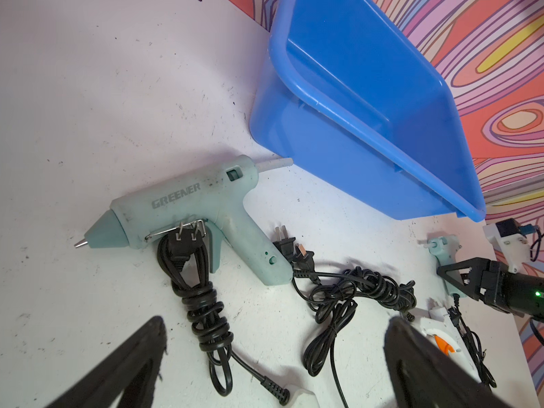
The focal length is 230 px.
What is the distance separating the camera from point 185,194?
203 millimetres

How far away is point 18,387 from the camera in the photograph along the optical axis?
14.9 cm

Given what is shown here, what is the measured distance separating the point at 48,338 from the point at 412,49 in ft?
1.998

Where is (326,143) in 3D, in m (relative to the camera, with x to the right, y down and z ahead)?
(0.065, -0.067, 0.268)

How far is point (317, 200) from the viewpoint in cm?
34.4

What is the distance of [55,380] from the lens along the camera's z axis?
0.158m

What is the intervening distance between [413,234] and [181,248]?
1.463ft

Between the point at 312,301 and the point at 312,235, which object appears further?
the point at 312,235

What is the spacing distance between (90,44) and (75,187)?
0.503 ft

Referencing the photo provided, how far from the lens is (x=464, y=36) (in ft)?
1.354

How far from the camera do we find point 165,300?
8.08 inches

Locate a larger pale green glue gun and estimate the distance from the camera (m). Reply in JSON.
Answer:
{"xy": [194, 209], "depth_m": 0.209}

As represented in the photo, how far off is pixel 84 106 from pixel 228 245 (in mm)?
188

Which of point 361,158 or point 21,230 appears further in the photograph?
point 361,158

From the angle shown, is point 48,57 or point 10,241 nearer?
point 10,241

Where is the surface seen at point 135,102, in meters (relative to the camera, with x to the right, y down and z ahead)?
(-0.147, -0.102, 0.246)

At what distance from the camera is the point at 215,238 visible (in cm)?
21.8

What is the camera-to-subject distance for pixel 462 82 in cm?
48.1
